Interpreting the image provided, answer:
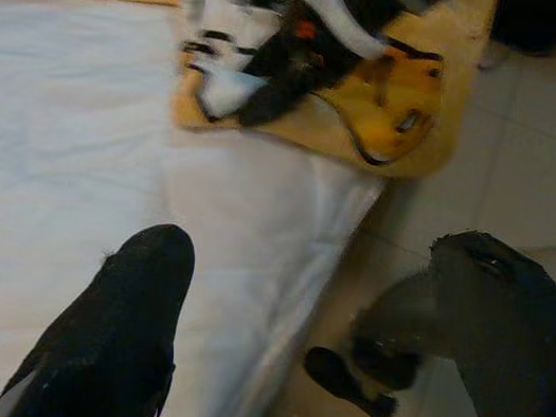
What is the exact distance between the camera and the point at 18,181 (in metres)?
0.28

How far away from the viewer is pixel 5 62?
0.33m

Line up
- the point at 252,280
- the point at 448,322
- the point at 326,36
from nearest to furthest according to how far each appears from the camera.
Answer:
the point at 448,322 → the point at 326,36 → the point at 252,280

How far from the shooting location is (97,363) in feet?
0.20

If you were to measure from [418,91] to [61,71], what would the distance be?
0.29m

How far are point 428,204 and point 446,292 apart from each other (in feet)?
3.06

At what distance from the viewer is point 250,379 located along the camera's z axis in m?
0.30

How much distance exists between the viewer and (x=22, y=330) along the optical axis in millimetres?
237

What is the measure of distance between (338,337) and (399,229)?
270 millimetres

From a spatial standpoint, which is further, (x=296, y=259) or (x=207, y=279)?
(x=296, y=259)

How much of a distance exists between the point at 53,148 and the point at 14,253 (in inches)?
3.11

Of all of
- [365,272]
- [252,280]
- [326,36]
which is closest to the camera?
[326,36]

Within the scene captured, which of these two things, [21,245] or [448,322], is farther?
[21,245]

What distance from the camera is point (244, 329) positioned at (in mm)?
285

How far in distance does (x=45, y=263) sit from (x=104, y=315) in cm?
22.2

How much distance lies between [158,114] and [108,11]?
0.12 meters

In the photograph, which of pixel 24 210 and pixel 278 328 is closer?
pixel 24 210

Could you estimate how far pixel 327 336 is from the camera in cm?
86.5

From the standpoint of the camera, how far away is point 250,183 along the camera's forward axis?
31.5 cm

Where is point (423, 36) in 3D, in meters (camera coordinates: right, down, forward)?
(0.123, -0.146, 0.370)

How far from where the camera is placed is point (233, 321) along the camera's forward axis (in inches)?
11.09

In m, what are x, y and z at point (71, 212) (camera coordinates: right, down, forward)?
(-0.131, 0.003, 0.275)

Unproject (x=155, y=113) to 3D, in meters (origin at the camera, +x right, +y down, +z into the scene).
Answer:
(-0.090, -0.070, 0.321)
